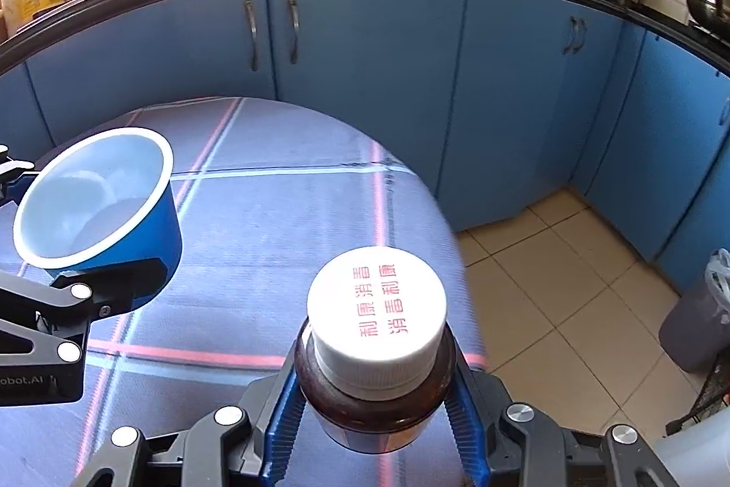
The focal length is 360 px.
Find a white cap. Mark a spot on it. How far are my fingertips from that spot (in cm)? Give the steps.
Where the fingertips would meet: at (376, 353), depth ≈ 12.9 cm
White cap: at (375, 305), depth ≈ 7.4 cm
Forward = object depth - fingertip depth = 7.4 - 12.9 = -5.5 cm
Right of the fingertips ≈ -0.1 cm
Down from the fingertips ≈ -2.6 cm
Straight-line distance = sqrt(forward^2 + right^2 + down^2) = sqrt((-5.5)^2 + (-0.1)^2 + (-2.6)^2) = 6.1 cm
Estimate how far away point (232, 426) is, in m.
0.071
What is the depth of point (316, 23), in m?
0.470
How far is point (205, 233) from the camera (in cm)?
23.3
